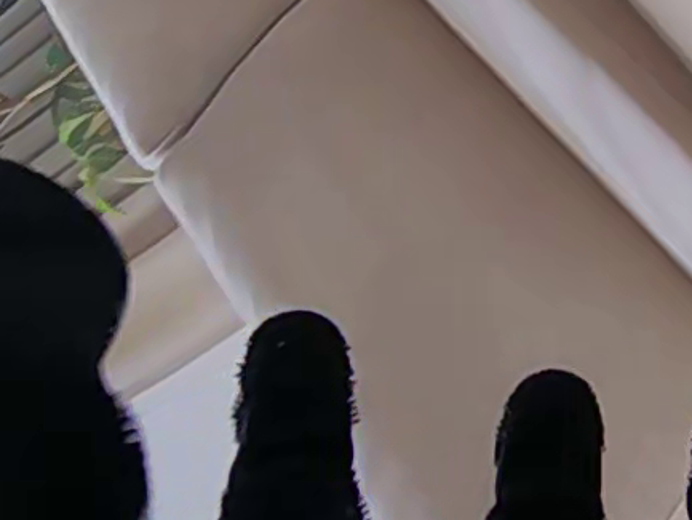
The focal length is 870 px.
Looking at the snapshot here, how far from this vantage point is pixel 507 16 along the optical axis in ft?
1.75

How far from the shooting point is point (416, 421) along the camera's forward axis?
1.547 ft

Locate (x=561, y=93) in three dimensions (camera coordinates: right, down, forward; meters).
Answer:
(0.129, -0.100, 0.508)

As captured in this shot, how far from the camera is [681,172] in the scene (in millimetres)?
467

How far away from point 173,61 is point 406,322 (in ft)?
0.80

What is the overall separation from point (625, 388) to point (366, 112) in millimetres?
231

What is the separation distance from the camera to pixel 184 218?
0.57 m

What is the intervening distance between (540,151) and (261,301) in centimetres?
18.3

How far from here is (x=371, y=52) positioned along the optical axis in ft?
1.84

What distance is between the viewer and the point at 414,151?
0.53 metres

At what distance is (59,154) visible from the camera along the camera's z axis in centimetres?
63.1

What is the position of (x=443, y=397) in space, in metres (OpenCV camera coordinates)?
(0.053, 0.073, 0.471)

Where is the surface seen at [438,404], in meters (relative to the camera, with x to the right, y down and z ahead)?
(0.050, 0.076, 0.470)

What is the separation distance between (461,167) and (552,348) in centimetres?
12.4

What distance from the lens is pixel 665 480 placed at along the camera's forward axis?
1.375ft

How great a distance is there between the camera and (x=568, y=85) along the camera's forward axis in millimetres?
507

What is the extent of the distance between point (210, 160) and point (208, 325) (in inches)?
3.95
